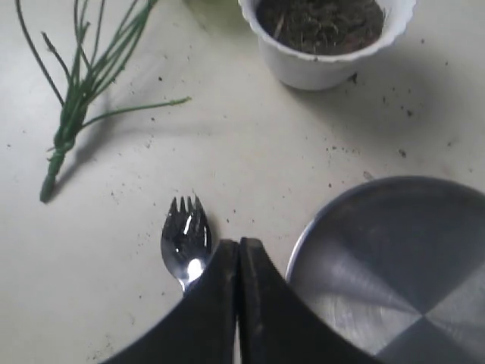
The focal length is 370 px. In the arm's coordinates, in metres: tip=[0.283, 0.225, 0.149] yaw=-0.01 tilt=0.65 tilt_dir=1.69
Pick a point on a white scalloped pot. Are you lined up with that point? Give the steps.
White scalloped pot: pixel (327, 60)
Spot straight below the gripper: (257, 273)
Gap right in the image ≈ 0.049 m
Gap up in the image ≈ 0.135 m
Image right, in the arm's axes = (cos(yaw), sin(yaw)) = (cos(-0.01), sin(-0.01)) = (1.000, -0.010)
Image up, in the arm's axes = (-sin(yaw), cos(yaw)) = (0.010, 1.000)
Move = gap right × image right + gap up × image up = 0.049 × (1.000, -0.010) + 0.135 × (0.010, 1.000) = (0.050, 0.135) m
Target = tip + move = (0.283, 0.225) + (0.050, 0.135) = (0.333, 0.360) m
Distance to move = √(0.050² + 0.135²) = 0.144 m
Lined up (within 0.02 m)? 0.144 ≥ 0.02, so no
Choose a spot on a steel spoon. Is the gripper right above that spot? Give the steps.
Steel spoon: pixel (187, 243)
Spot straight below the gripper: (257, 273)
Gap right in the image ≈ -0.052 m
Gap up in the image ≈ 0.020 m
Image right, in the arm's axes = (cos(yaw), sin(yaw)) = (cos(-0.01), sin(-0.01)) = (1.000, -0.010)
Image up, in the arm's axes = (-sin(yaw), cos(yaw)) = (0.010, 1.000)
Move = gap right × image right + gap up × image up = -0.052 × (1.000, -0.010) + 0.020 × (0.010, 1.000) = (-0.052, 0.021) m
Target = tip + move = (0.283, 0.225) + (-0.052, 0.021) = (0.231, 0.246) m
Distance to move = √((-0.052)² + 0.021²) = 0.056 m
Lined up (within 0.02 m)? 0.056 ≥ 0.02, so no
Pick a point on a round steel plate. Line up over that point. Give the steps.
Round steel plate: pixel (395, 265)
Spot straight below the gripper: (257, 273)
Gap right in the image ≈ 0.100 m
Gap up in the image ≈ 0.007 m
Image right, in the arm's axes = (cos(yaw), sin(yaw)) = (cos(-0.01), sin(-0.01)) = (1.000, -0.010)
Image up, in the arm's axes = (-sin(yaw), cos(yaw)) = (0.010, 1.000)
Move = gap right × image right + gap up × image up = 0.100 × (1.000, -0.010) + 0.007 × (0.010, 1.000) = (0.100, 0.006) m
Target = tip + move = (0.283, 0.225) + (0.100, 0.006) = (0.383, 0.231) m
Distance to move = √(0.100² + 0.006²) = 0.100 m
Lined up to begin with (within 0.02 m)? 0.100 ≥ 0.02, so no
